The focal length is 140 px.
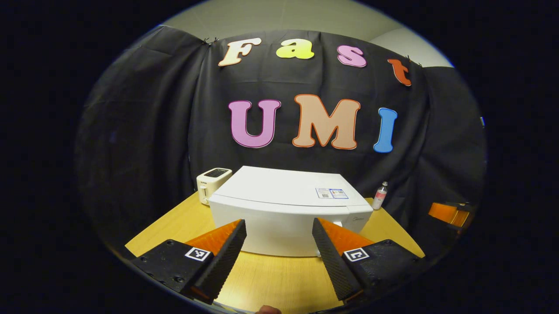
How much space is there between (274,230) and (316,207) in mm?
113

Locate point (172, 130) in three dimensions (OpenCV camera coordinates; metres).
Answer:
(-0.668, -0.210, 0.662)

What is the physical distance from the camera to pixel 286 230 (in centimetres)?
27.7

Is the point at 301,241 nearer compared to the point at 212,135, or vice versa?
the point at 301,241

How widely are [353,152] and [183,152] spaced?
1055 millimetres

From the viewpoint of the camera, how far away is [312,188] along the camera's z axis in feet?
1.210

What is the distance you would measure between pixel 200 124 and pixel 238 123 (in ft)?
0.890

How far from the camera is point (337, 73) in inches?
24.17

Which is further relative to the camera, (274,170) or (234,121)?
(234,121)

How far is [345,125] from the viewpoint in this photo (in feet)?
2.133

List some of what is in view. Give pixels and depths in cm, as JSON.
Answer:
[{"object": "toaster", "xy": [213, 183], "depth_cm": 57.2}, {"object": "microwave oven", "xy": [288, 209], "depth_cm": 26.6}]

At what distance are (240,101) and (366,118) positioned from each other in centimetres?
72.5

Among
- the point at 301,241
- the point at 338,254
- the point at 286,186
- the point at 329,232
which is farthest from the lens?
the point at 286,186

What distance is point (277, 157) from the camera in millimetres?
740

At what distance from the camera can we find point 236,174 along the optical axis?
42.1 centimetres

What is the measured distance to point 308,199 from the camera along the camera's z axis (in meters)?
0.307

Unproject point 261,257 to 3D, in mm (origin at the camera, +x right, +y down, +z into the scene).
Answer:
(-53, 332, 316)

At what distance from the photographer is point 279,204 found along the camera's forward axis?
28.1 cm
